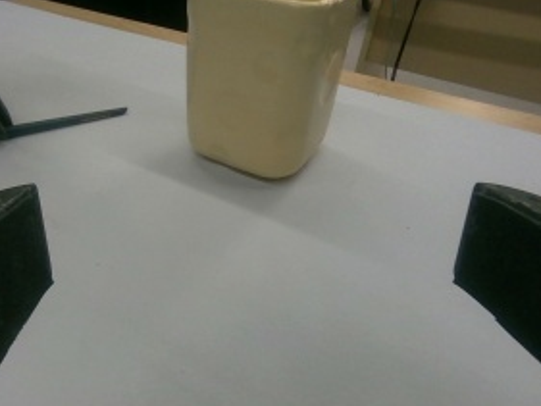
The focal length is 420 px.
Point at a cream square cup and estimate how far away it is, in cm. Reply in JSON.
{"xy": [270, 24], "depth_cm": 21.2}
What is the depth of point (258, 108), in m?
0.241
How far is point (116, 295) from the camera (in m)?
0.198
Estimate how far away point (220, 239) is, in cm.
23.0
